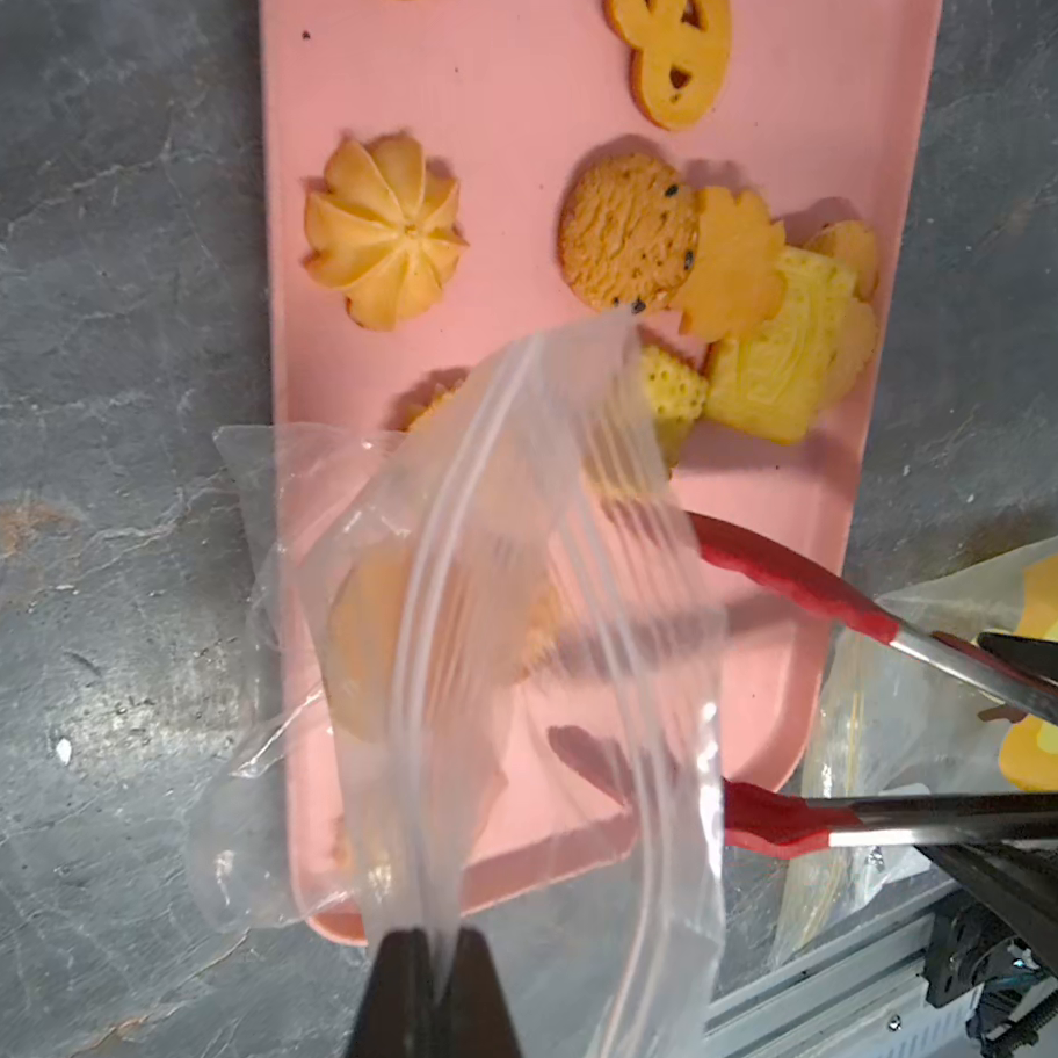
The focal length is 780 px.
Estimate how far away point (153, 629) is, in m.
0.21
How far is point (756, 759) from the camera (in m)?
0.33
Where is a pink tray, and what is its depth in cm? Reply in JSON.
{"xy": [492, 67], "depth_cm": 20.3}
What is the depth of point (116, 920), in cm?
22.3
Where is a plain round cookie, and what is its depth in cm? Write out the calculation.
Location: (631, 207)
Edge pixels: (559, 229), (696, 233)
Apparent size = √((696 - 559)² + (233 - 229)²) = 137 px
Physical size ≈ 4.0 cm
Distance = focal length × physical size / apparent size = 780 × 4.0 / 137 = 22.8 cm
